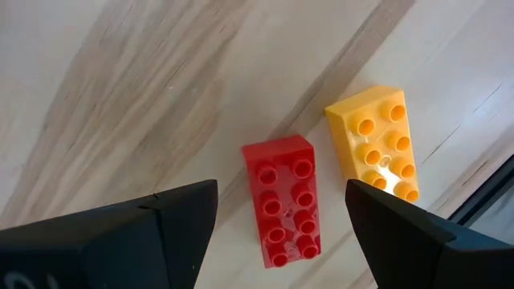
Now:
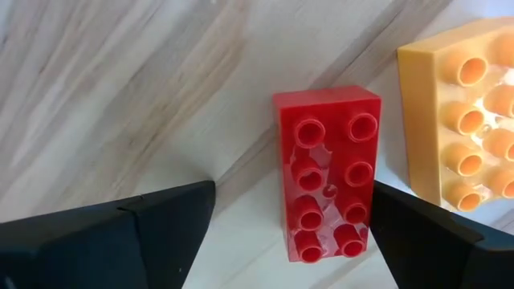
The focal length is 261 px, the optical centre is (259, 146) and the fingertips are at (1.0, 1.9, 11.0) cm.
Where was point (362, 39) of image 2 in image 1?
[301, 103]
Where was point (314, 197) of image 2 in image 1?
[277, 218]
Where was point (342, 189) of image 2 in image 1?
[296, 211]
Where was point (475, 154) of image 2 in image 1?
[380, 178]
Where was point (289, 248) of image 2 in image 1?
[264, 258]
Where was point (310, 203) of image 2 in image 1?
[274, 223]
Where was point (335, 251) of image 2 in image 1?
[298, 256]
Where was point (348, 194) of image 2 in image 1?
[301, 214]
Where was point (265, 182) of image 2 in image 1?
[243, 210]
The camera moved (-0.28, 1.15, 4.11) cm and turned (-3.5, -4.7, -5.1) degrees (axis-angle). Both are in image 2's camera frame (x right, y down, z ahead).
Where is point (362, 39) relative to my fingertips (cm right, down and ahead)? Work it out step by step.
Same point in image 1: (301, 103)
Lens distortion: small
Corrected for the turn = (301, 103) rotated by (3.5, 4.7, 5.1) degrees = (328, 91)
Shift in y = 91 - 39 = 52 px
Pixels from centre = 91 - 146 = -55 px
Depth = (focal length * move down - pixels from centre * move ahead) / shift = (261 * 1.15 - (-55) * 4.11) / 52 = (300.15 - (-226.05)) / 52 = 526.2 / 52 = 10.1 cm
Right of the camera = (x - centre x) * depth / focal length = (362 - 259) * 10.1 / 261 = 4.0 cm
Down from the camera = (y - centre y) * depth / focal length = (39 - 146) * 10.1 / 261 = -4.1 cm
From the fingertips = (right, down, depth) - fingertips = (4.0, -4.1, 10.1) - (1.0, 1.9, 11.0) = (3.0, -6.0, -0.9) cm
If I closed now, would that point be between the fingertips? no
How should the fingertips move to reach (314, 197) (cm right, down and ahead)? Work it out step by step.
Same point in image 1: (277, 218)
Lens distortion: small
Corrected for the turn = (277, 218) rotated by (3.5, 4.7, 5.1) degrees = (292, 204)
Shift in x = 292 - 314 = -22 px
Pixels from centre = 292 - 259 = 33 px
Depth = (focal length * move right - pixels from centre * move ahead) / shift = (261 * (-0.28) - 33 * 4.11) / (-22) = (-73.08 - 135.63) / (-22) = -208.71 / (-22) = 9.5 cm
Right of the camera = (x - centre x) * depth / focal length = (314 - 259) * 9.5 / 261 = 2.0 cm
Down from the camera = (y - centre y) * depth / focal length = (197 - 146) * 9.5 / 261 = 1.9 cm
From the fingertips = (right, down, depth) - fingertips = (2.0, 1.9, 9.5) - (1.0, 1.9, 11.0) = (1.0, 0.0, -1.5) cm
If I closed now, would that point be between the fingertips? yes
